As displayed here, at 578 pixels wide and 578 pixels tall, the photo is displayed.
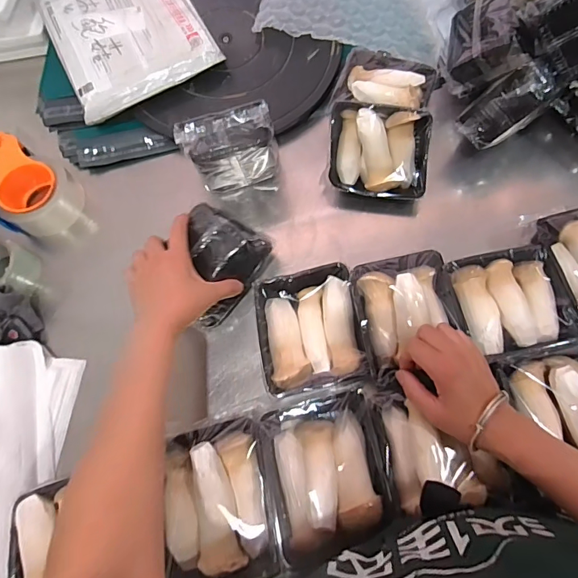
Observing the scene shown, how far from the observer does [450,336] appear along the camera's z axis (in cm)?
47.3

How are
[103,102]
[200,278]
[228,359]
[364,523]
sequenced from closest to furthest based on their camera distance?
[364,523] → [200,278] → [228,359] → [103,102]

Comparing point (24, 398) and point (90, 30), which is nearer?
point (24, 398)

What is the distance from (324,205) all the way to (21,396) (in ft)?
1.478

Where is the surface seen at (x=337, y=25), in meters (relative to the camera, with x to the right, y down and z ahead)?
(0.083, -0.446, 0.653)

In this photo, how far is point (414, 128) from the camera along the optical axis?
0.553 meters

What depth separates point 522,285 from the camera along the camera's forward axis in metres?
0.525

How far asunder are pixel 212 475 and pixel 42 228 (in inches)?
17.27

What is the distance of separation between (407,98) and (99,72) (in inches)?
18.86

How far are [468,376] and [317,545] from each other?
0.226 meters

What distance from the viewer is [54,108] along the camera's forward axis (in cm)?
69.8

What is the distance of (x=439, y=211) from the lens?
620 millimetres

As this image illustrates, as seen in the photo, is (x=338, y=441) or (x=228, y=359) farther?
(x=228, y=359)

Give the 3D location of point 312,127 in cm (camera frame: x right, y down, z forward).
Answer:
(4.0, -26.9, 67.1)

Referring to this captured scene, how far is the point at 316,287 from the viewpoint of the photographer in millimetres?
557

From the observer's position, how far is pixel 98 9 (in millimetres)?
689

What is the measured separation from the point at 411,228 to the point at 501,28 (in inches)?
12.03

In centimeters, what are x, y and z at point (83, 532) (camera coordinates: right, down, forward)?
(-13.9, 16.2, 34.7)

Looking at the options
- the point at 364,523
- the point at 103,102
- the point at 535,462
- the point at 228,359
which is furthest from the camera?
the point at 103,102

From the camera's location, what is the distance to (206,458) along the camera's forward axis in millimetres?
493

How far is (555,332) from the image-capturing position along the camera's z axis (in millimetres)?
508

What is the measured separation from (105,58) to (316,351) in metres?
0.557
